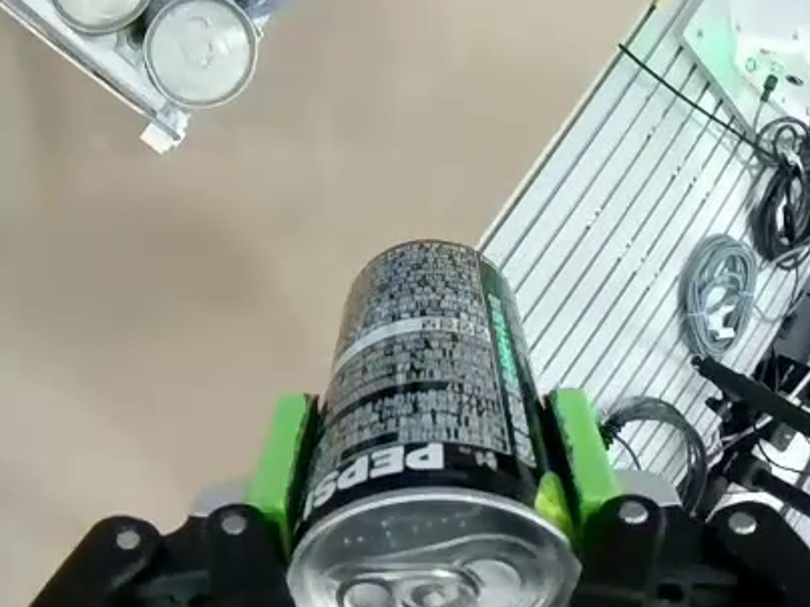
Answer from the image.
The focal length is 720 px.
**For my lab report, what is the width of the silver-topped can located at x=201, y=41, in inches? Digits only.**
2

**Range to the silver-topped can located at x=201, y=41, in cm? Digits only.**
31

